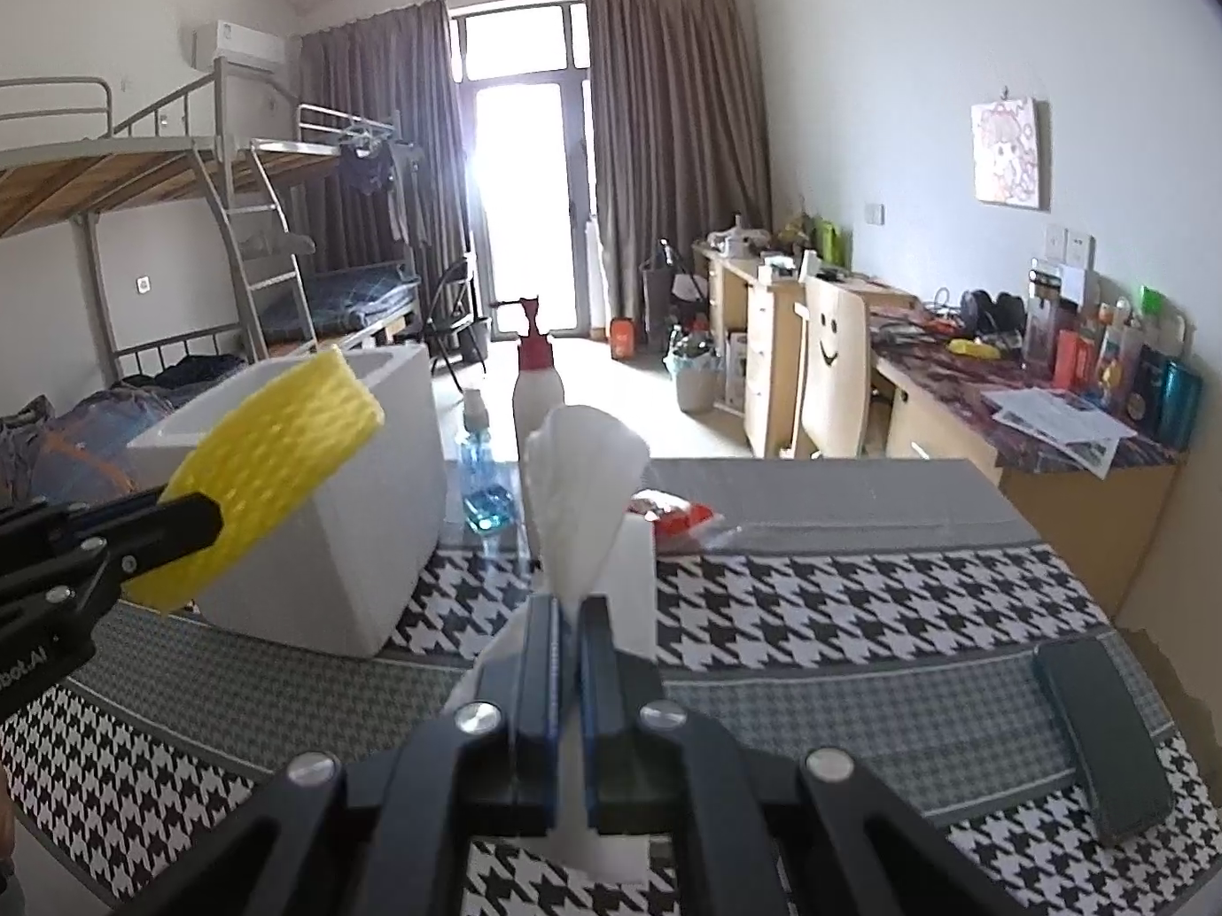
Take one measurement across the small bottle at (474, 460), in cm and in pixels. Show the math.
Real size ≈ 9.9 cm
Opposite edges: (462, 418), (496, 531)
Size in pixels = √((496 - 462)² + (531 - 418)²) = 118 px
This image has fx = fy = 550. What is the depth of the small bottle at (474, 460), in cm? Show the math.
Distance = focal length × real size / size in pixels = 550 × 9.9 / 118 = 46.1 cm
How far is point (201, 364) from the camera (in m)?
1.657
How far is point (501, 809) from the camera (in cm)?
6.7
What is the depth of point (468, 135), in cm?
319.0
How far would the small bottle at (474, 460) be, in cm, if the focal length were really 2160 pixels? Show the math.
Distance = focal length × real size / size in pixels = 2160 × 9.9 / 118 = 181.2 cm
